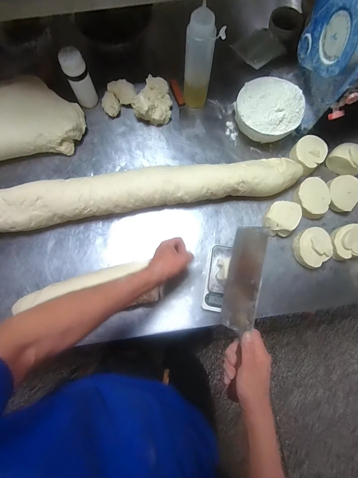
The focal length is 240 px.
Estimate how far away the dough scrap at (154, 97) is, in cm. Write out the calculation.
Edge pixels: (151, 75), (151, 124)
Real size: about 14.9 cm
Apparent size = 124 - 75 = 49 px
Distance from the camera = focal length * real size / apparent size = 240 * 14.9 / 49 = 73.0 cm
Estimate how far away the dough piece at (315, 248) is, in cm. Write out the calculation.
Edge pixels: (313, 226), (313, 269)
Real size: about 11.5 cm
Apparent size = 269 - 226 = 43 px
Distance from the camera = focal length * real size / apparent size = 240 * 11.5 / 43 = 64.2 cm
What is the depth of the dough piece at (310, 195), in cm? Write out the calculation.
Edge pixels: (312, 176), (312, 219)
Real size: about 12.1 cm
Apparent size = 219 - 176 = 43 px
Distance from the camera = focal length * real size / apparent size = 240 * 12.1 / 43 = 67.5 cm
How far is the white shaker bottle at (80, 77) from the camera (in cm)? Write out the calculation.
Edge pixels: (64, 47), (94, 107)
Real size: about 19.3 cm
Apparent size = sqrt((94 - 64)^2 + (107 - 47)^2) = 67 px
Distance from the camera = focal length * real size / apparent size = 240 * 19.3 / 67 = 69.1 cm
